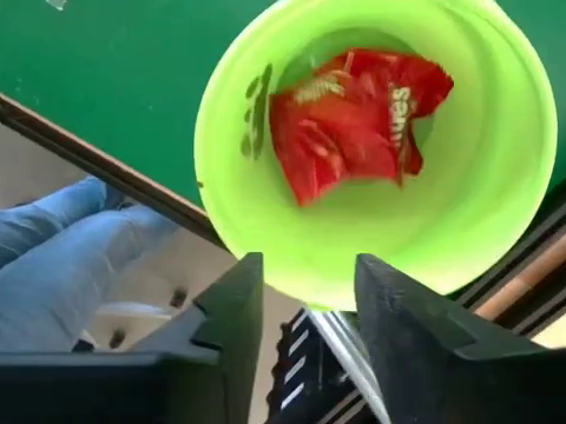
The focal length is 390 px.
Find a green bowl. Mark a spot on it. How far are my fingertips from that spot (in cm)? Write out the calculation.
Where the fingertips would meet: pixel (319, 274), depth ~ 10.9 cm
Green bowl: pixel (520, 140), depth ~ 16.0 cm
Ahead = object depth - fingertip depth = 16.0 - 10.9 = 5.1 cm
Right of the fingertips ~ 8.9 cm
Down from the fingertips ~ -4.7 cm
Distance = sqrt(ahead**2 + right**2 + down**2) = sqrt(5.1**2 + 8.9**2 + (-4.7)**2) = 11.3 cm
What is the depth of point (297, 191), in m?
0.233
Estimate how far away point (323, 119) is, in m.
0.224
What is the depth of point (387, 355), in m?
0.085
